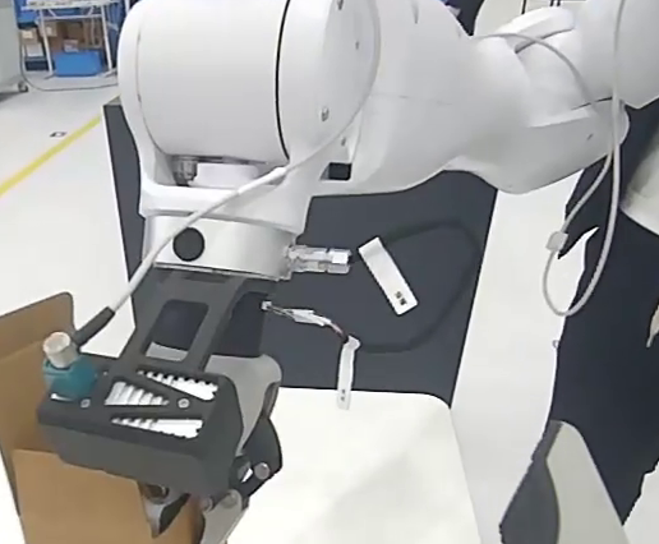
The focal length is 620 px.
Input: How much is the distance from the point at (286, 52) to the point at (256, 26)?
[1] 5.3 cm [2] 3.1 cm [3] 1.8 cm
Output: 3
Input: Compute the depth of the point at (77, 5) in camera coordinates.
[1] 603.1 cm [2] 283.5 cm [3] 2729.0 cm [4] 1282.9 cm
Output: 1
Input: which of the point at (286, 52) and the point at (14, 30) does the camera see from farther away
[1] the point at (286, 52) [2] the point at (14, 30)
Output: 2
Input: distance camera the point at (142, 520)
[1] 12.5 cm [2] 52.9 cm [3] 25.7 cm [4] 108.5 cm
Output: 3
